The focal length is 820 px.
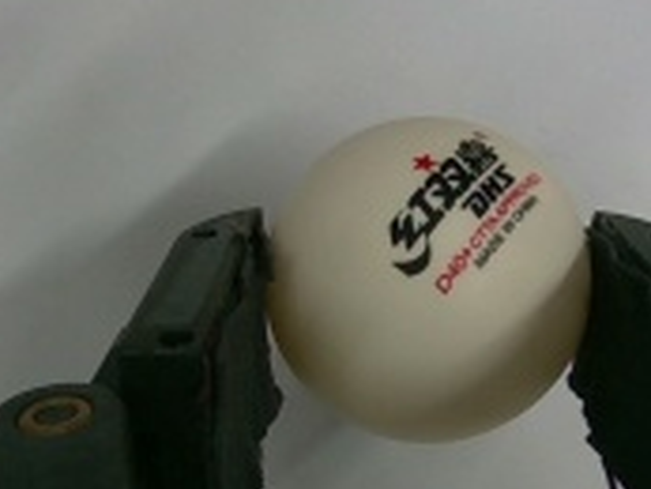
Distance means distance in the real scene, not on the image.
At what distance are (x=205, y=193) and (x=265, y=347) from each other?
1.81 inches

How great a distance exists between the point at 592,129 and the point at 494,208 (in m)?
0.069

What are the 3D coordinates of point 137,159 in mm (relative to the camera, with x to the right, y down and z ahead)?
(-32, -14, 140)

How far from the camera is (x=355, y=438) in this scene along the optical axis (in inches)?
5.46

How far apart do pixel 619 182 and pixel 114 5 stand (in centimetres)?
9.4

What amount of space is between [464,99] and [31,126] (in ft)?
0.245

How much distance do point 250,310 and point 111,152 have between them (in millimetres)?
59

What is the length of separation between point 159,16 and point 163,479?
92mm

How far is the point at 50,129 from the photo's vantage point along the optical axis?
0.457ft

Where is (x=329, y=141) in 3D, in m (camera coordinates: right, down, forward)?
(0.001, -0.018, 0.143)

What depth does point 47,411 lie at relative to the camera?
72 millimetres

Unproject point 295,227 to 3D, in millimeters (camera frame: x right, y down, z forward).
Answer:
(-3, -2, 98)

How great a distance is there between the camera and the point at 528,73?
0.147 m

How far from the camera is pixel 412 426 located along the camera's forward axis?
3.70 inches

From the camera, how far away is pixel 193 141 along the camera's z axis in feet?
0.463

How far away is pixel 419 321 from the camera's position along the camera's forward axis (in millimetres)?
85

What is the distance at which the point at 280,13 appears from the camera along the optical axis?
144 mm

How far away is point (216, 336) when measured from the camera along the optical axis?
78 mm
